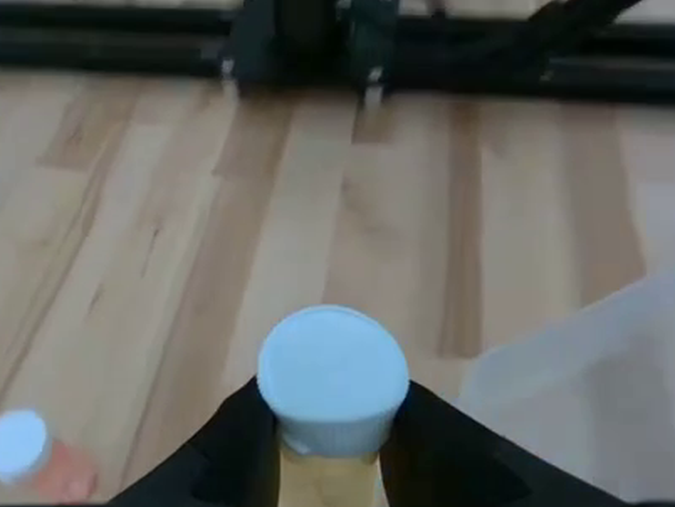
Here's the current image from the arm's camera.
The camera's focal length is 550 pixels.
Prompt: If this were one lens of a stereo pair, which would show the larger disparity between left and right images: the white cap at 331,378 or the bottle at 26,457?
Response: the white cap

Prompt: Suppose the robot is aiming for the bottle at 26,457 but is positioned above the white cap at 331,378 by mistake. To fix this, should it move left or right?
Response: left

Prompt: If the white cap at 331,378 drifted to the right in the image and the bottle at 26,457 didn't move, would the two get closer horizontally?
Response: no

Prompt: If this photo were turned upside down, which would then appear lower in it: the bottle at 26,457 or the white cap at 331,378?
Response: the white cap

Prompt: For which would a laser rangefinder at the camera measure a shorter light flight time: the white cap at 331,378 or the bottle at 26,457?
Response: the white cap

